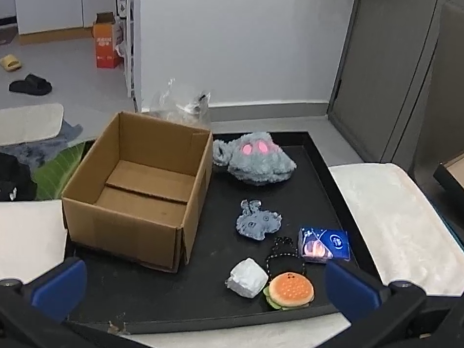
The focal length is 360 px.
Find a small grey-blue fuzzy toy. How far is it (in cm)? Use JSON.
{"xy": [255, 222], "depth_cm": 51.7}
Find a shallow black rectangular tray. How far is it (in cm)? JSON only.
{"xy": [131, 297], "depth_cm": 42.7}
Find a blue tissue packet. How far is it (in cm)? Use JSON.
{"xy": [318, 244], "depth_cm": 48.8}
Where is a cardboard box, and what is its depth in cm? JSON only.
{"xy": [133, 198], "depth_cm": 54.5}
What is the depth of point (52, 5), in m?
2.139
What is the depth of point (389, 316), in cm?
7.4
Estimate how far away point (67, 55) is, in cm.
209.2
